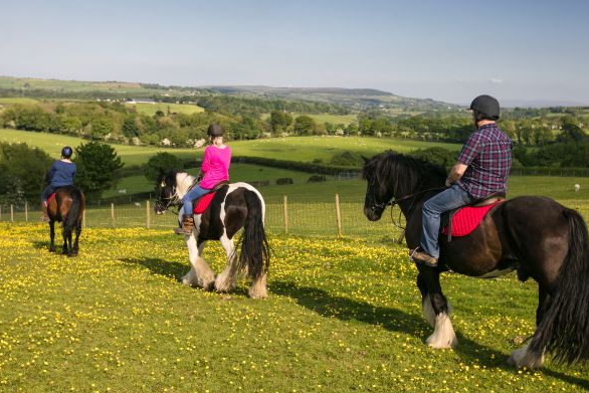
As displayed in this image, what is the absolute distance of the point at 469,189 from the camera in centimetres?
841

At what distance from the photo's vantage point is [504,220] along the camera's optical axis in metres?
8.12

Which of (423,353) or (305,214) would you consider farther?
(305,214)

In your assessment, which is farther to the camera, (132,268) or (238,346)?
(132,268)

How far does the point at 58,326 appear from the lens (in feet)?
33.1

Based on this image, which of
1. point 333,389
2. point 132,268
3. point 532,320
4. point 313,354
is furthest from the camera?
point 132,268

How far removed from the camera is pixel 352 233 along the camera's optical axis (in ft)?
96.0

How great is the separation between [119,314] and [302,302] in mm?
3955

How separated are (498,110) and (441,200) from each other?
1.67 metres

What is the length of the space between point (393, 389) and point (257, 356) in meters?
2.34

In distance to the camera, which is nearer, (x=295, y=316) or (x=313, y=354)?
(x=313, y=354)

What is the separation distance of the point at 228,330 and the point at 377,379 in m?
3.28

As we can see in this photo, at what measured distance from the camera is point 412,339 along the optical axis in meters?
9.56

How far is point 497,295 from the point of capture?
12859 millimetres

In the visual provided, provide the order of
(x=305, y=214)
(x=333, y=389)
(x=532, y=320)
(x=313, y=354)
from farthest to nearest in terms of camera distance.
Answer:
(x=305, y=214) → (x=532, y=320) → (x=313, y=354) → (x=333, y=389)

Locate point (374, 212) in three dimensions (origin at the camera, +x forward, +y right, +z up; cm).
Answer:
(1019, 153, -31)

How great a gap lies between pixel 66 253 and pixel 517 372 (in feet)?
49.2

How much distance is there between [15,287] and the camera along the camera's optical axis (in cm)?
1300

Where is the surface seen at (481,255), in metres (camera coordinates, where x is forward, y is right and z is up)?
(8.43, 2.97, -0.94)

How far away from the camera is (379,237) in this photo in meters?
26.4

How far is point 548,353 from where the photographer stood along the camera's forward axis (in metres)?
7.82

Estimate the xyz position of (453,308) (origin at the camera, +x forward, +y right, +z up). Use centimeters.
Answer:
(1179, 351, -245)

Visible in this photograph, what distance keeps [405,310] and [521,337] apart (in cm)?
261
